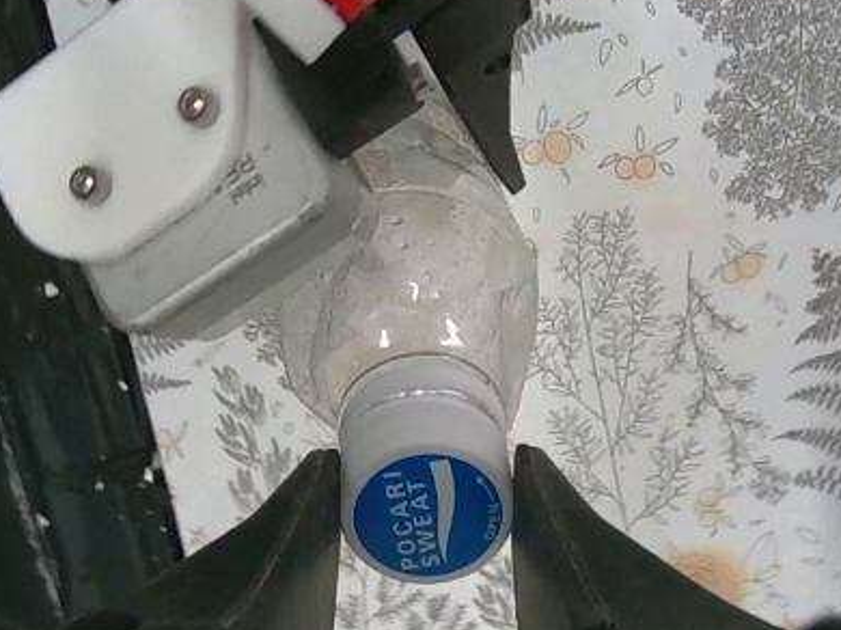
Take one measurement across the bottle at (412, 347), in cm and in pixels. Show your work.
Real size: about 5.7 cm
Opposite edges: (280, 331), (526, 362)
Apparent size = sqrt((526 - 280)^2 + (362 - 331)^2) = 248 px
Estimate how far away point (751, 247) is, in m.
0.353
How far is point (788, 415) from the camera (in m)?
0.370
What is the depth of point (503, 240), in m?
0.189
